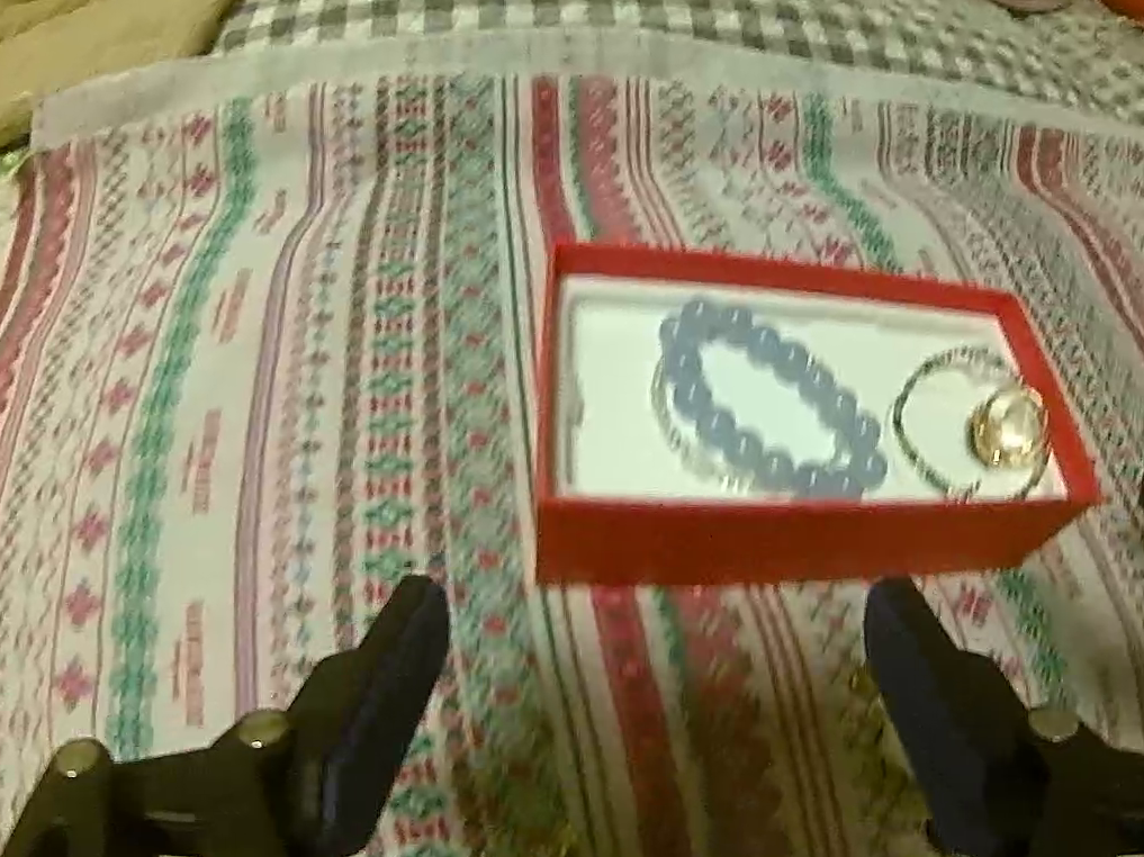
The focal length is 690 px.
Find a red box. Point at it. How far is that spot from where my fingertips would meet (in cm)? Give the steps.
Where the fingertips would meet: pixel (650, 592), depth ≈ 13.1 cm
Red box: pixel (794, 542), depth ≈ 19.0 cm
Ahead = object depth - fingertip depth = 19.0 - 13.1 = 5.9 cm
Right of the fingertips ≈ 4.1 cm
Down from the fingertips ≈ 0.2 cm
Straight-line distance = sqrt(ahead^2 + right^2 + down^2) = sqrt(5.9^2 + 4.1^2 + 0.2^2) = 7.2 cm
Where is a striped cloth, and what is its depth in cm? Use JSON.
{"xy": [232, 402], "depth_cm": 21.7}
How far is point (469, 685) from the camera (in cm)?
18.1
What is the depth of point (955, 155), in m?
0.383
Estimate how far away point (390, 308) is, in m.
0.253
